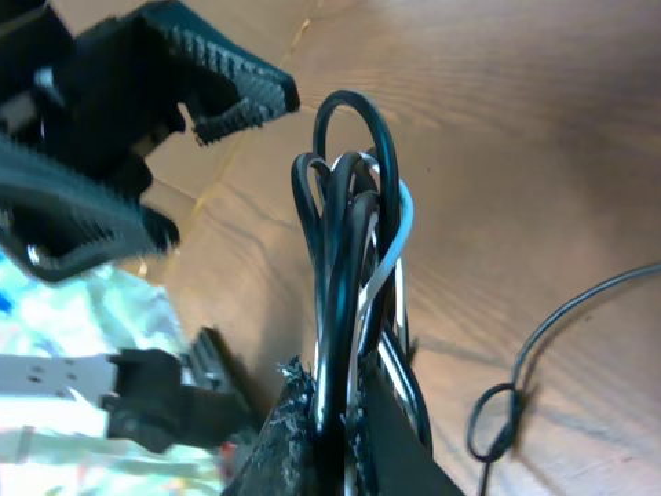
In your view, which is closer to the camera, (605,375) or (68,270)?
(68,270)

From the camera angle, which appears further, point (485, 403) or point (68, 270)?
point (485, 403)

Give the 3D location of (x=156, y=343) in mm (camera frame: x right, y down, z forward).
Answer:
(-393, 216, 998)

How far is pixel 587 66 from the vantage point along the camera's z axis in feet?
1.236

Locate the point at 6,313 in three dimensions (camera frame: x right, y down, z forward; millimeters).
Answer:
(-654, 132, 877)

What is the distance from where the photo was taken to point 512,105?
423mm

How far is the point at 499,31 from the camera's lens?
481 millimetres

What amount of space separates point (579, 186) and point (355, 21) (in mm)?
580

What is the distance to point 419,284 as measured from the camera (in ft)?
1.377

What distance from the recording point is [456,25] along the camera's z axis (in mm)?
545

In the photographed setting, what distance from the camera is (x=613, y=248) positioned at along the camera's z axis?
0.303m

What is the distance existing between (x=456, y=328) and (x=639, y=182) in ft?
0.547

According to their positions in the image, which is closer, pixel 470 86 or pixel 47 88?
pixel 47 88

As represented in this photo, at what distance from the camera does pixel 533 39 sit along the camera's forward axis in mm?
439

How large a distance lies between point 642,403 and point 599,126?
0.676 ft

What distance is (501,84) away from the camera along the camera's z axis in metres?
0.446

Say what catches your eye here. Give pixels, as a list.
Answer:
- white cord (406, 217)
- cables (344, 262)

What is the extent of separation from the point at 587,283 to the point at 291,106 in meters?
0.243
